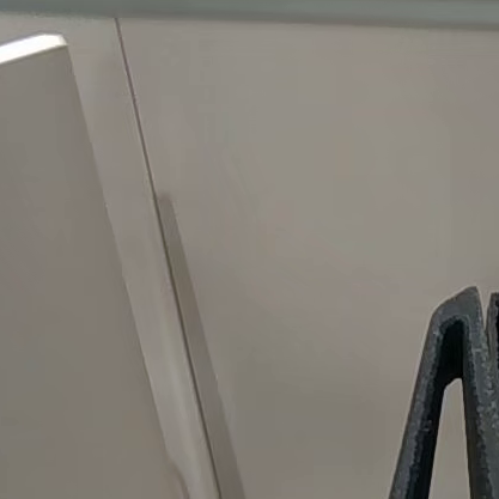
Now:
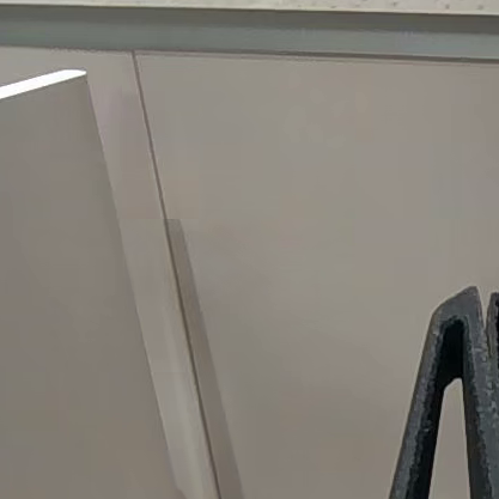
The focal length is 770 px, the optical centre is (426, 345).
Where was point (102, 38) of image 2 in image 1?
[83, 3]
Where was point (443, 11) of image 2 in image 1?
out of view
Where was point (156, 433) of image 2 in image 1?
[148, 412]
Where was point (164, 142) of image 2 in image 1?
[150, 113]
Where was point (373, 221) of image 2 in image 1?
[369, 196]
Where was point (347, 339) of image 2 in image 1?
[342, 316]
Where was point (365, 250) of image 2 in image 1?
[360, 225]
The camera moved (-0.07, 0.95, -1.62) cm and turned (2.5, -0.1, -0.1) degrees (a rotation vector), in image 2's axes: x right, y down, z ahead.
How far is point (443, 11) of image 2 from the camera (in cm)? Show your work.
Match in image 1: out of view, so can't triangulate
Depth ≈ 49.6 cm
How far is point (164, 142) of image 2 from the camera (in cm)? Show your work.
Match in image 1: (150, 113)
Lens distortion: small
With the camera's turn undone = (150, 113) rotated by (-2.5, 0.1, 0.1) degrees = (155, 149)
Shift in x = 155 − 164 = -9 px, too small to triangulate
Depth ≈ 62.9 cm
